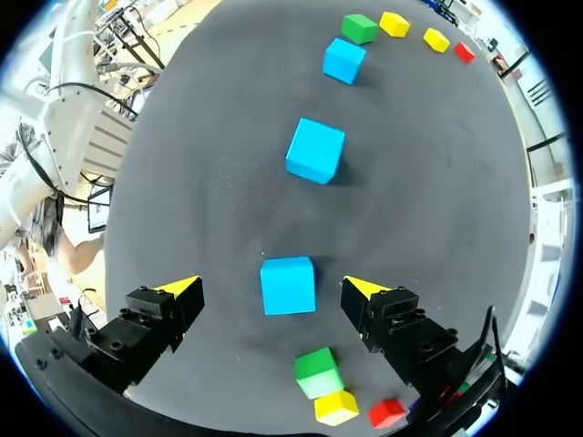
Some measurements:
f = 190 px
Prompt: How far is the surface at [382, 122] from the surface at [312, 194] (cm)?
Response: 9 cm

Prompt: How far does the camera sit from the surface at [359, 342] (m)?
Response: 0.12 m

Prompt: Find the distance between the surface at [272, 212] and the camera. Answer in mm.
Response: 136 mm

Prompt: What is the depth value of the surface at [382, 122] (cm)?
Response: 14 cm

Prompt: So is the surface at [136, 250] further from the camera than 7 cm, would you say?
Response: yep

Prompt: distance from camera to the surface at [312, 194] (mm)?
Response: 135 mm

